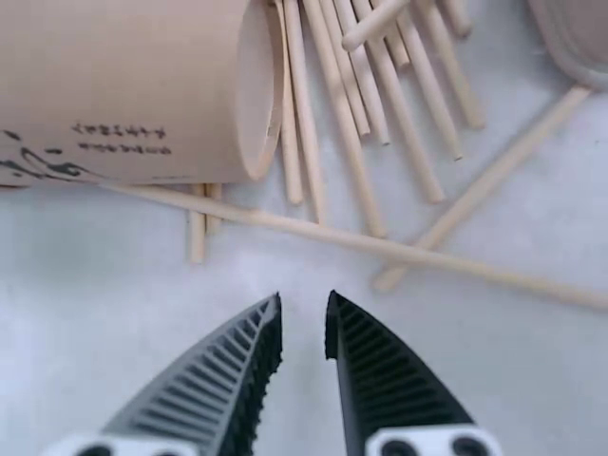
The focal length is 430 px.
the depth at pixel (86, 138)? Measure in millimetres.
I'd say 120 millimetres.
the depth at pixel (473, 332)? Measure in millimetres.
I'd say 168 millimetres.
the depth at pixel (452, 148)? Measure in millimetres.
I'd say 167 millimetres.
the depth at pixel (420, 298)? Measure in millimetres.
I'd say 170 millimetres.
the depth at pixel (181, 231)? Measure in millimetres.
I'd say 183 millimetres.
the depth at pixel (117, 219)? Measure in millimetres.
I'd say 186 millimetres.
